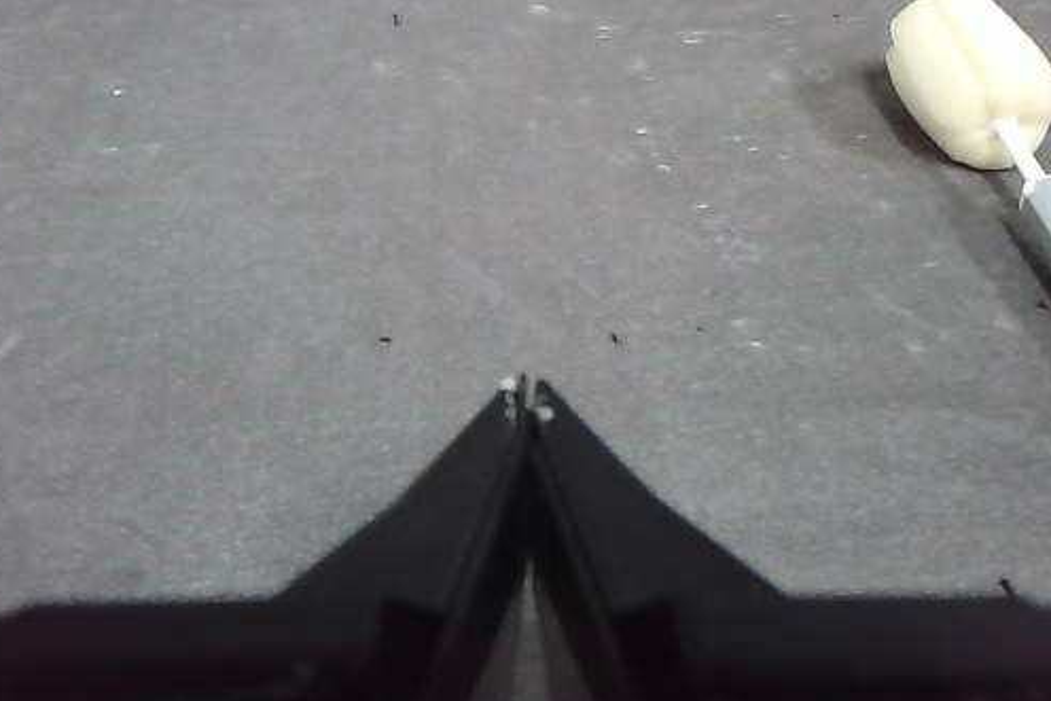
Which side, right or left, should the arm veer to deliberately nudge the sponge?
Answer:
Right
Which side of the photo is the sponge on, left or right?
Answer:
Right
